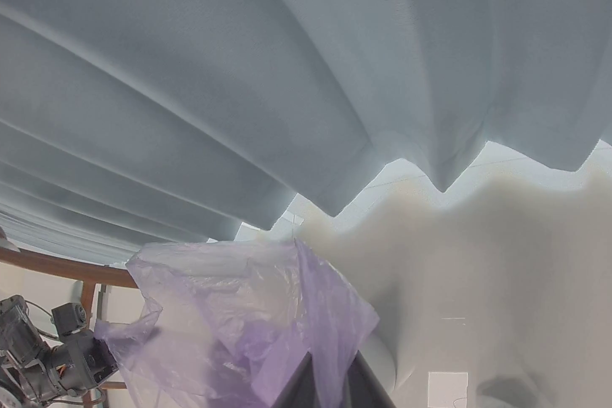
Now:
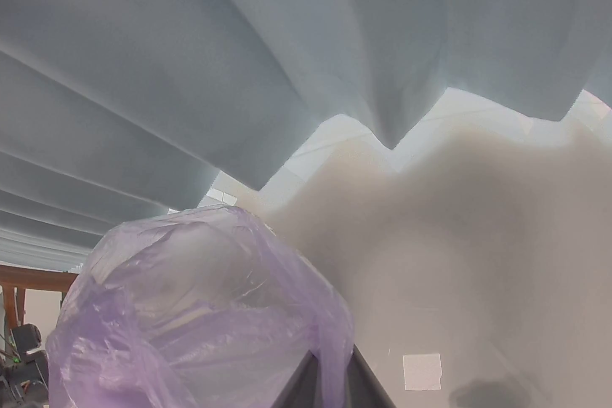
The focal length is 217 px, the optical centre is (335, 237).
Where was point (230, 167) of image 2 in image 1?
[312, 196]
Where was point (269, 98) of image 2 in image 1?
[353, 150]
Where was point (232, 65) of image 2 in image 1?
[331, 126]
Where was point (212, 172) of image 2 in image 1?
[290, 197]
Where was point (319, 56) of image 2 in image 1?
[398, 127]
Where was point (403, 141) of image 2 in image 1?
[452, 184]
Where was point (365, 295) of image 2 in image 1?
[415, 304]
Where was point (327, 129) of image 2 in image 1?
[388, 168]
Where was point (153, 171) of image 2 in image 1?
[242, 193]
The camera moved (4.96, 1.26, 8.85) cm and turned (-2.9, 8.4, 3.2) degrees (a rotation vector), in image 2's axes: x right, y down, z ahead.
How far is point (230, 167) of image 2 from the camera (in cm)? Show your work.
Match in image 1: (312, 196)
Lens distortion: too large to triangulate
Estimated depth ≈ 25.3 cm
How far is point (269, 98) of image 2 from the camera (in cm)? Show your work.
Match in image 1: (353, 150)
Lens distortion: too large to triangulate
Estimated depth ≈ 22.1 cm
